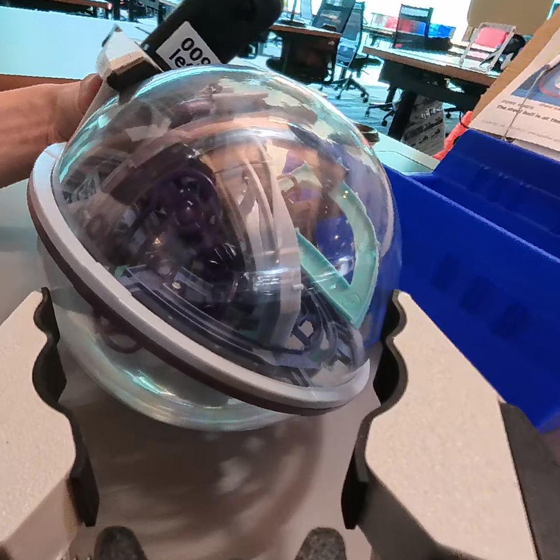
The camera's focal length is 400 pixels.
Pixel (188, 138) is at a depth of 12.6 centimeters.
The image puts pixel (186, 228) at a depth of 11.7 centimeters.
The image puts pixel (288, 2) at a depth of 517.1 centimeters.
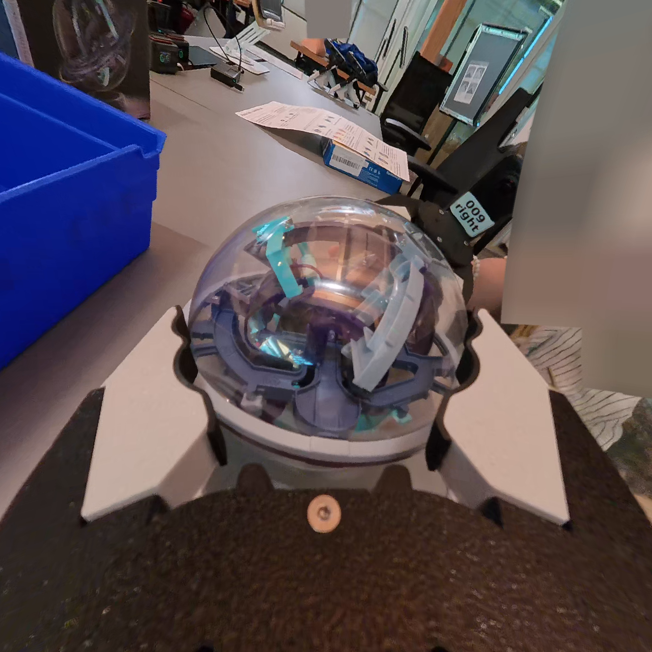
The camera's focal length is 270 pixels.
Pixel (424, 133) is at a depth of 389.5 centimeters.
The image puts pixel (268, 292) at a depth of 12.1 centimeters.
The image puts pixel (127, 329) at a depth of 20.6 centimeters.
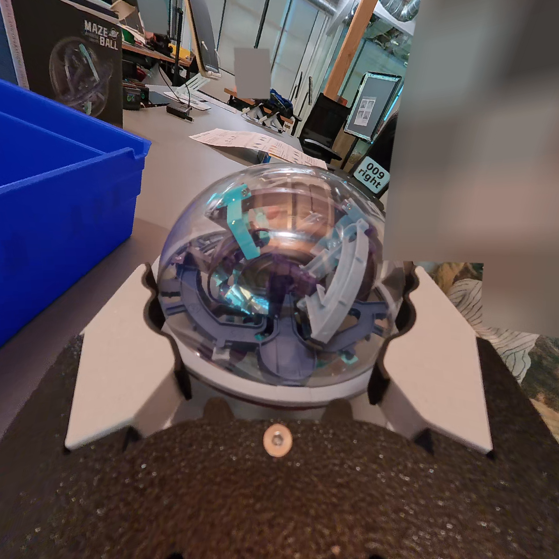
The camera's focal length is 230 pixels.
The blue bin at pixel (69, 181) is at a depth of 14.0 centimeters.
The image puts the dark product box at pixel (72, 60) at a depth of 31.4 centimeters.
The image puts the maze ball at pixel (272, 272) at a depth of 11.1 centimeters.
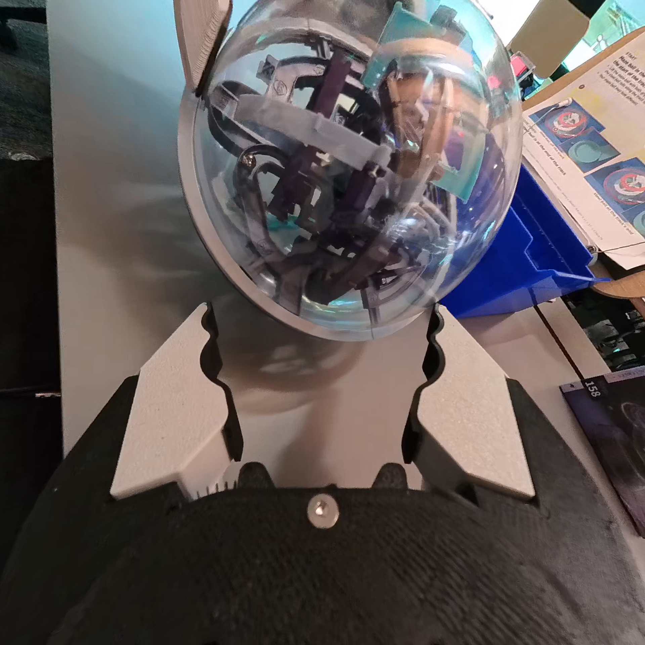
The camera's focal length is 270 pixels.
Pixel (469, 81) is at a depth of 9.0 centimeters.
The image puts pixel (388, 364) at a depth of 21.9 centimeters.
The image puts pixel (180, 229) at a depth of 17.6 centimeters.
